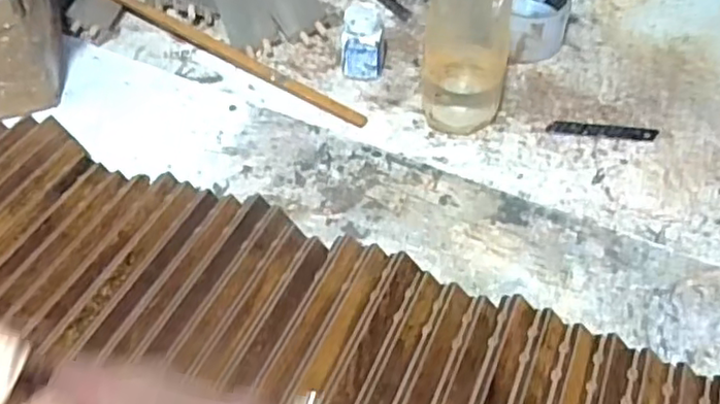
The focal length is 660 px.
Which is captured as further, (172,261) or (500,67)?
(500,67)

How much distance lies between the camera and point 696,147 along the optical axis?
2.086 feet

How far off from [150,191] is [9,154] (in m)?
0.138

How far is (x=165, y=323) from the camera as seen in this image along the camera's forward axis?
444 millimetres

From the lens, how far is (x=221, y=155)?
0.609 m

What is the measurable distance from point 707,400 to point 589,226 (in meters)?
0.172

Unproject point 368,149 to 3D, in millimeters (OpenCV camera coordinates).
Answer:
(8, -48, 610)

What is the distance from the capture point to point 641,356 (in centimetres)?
42.8

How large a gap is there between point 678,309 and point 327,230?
0.270 m

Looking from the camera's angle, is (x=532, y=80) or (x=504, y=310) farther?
(x=532, y=80)

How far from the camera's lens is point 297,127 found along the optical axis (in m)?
0.635

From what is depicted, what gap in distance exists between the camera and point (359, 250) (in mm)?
482

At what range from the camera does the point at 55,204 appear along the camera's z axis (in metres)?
0.515

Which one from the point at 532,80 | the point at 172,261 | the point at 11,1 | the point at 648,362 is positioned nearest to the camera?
the point at 648,362

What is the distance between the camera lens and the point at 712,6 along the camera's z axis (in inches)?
31.37

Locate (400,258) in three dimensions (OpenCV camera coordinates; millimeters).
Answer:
(29, 41, 484)

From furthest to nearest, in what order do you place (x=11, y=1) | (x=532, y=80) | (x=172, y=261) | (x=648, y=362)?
(x=532, y=80) → (x=11, y=1) → (x=172, y=261) → (x=648, y=362)

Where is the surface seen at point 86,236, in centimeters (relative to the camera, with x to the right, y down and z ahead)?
(-20.7, 2.6, 49.4)

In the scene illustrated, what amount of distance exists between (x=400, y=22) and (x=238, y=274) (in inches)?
16.96

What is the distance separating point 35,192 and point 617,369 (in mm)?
446

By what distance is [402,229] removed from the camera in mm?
549

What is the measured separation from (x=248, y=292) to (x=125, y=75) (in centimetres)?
34.5
